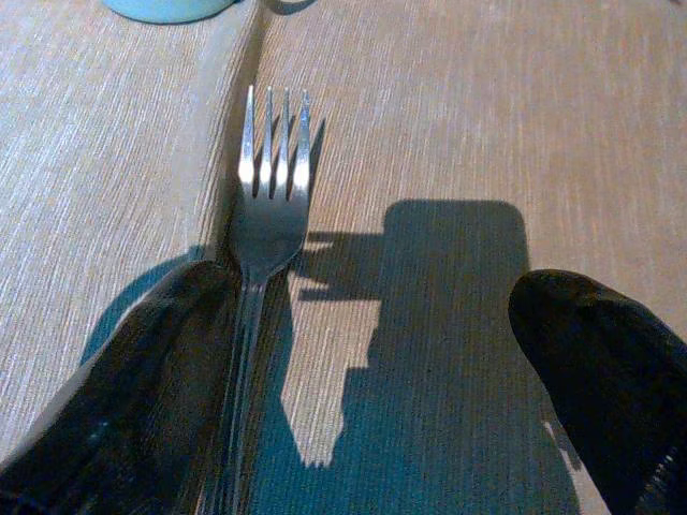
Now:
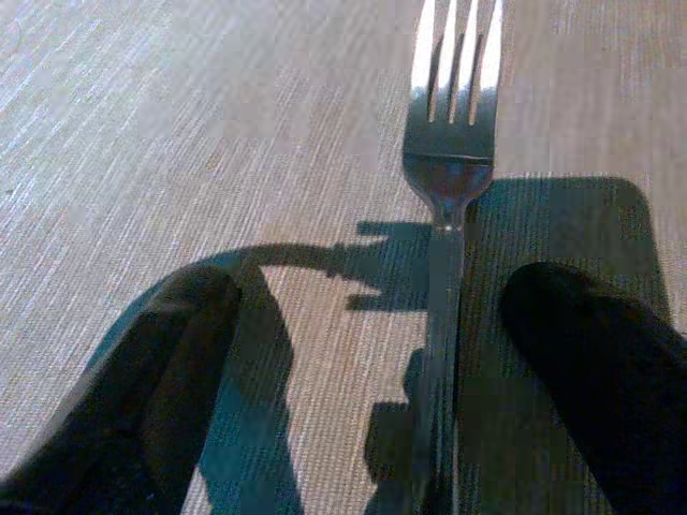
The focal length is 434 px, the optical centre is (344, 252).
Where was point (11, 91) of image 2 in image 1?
out of view
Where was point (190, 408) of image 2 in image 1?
on the gripper
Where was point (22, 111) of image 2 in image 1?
out of view
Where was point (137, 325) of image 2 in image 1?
on the gripper
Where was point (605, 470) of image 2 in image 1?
on the gripper
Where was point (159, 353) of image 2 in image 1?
on the gripper
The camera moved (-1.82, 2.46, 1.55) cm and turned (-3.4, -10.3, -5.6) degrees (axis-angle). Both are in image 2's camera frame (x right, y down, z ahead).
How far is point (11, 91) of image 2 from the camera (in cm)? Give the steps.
Match in image 1: out of view, so can't triangulate
Depth ≈ 13.4 cm
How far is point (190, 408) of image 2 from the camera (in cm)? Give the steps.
Match in image 1: it moves with the camera, so can't triangulate
Depth ≈ 7.2 cm
